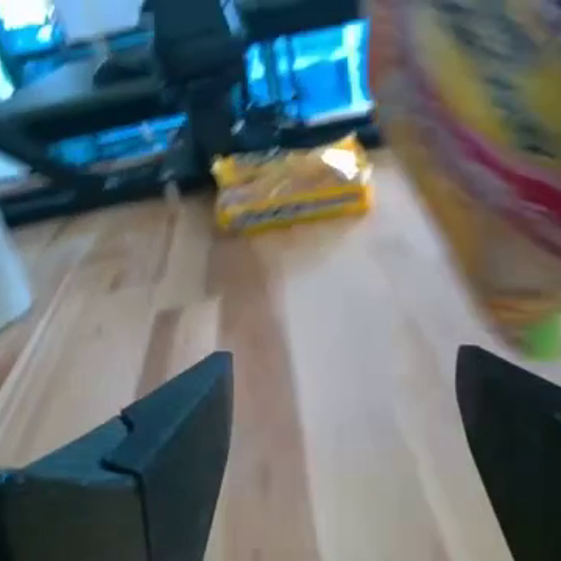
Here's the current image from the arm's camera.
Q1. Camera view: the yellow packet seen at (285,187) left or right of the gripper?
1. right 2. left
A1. 2

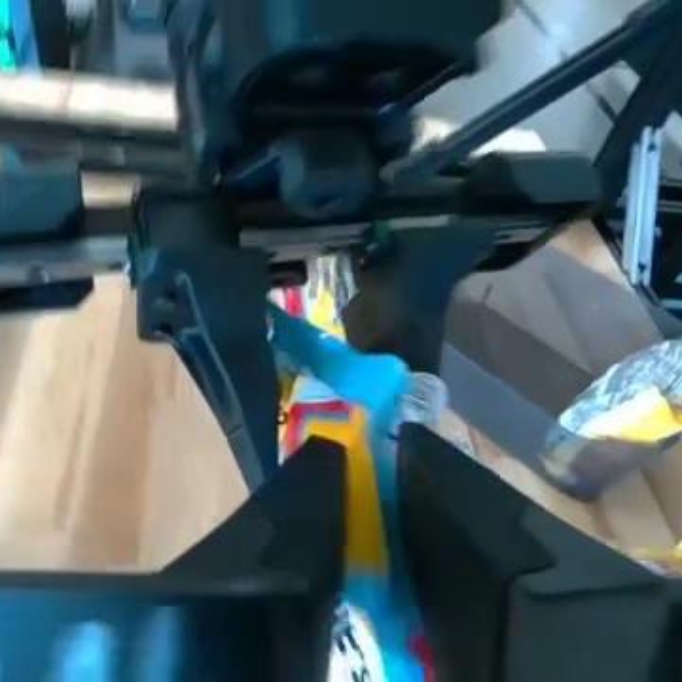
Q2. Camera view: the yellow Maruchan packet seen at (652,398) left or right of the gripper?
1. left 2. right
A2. 2

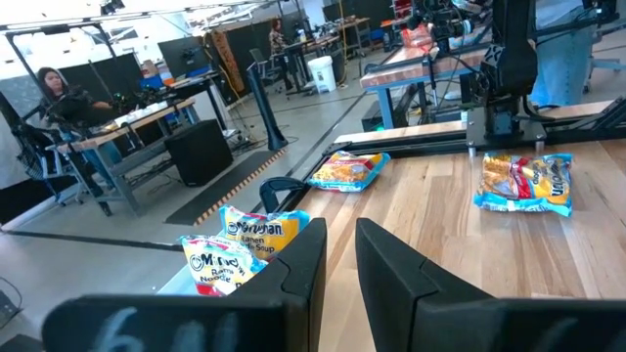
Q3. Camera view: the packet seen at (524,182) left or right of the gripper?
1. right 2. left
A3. 1

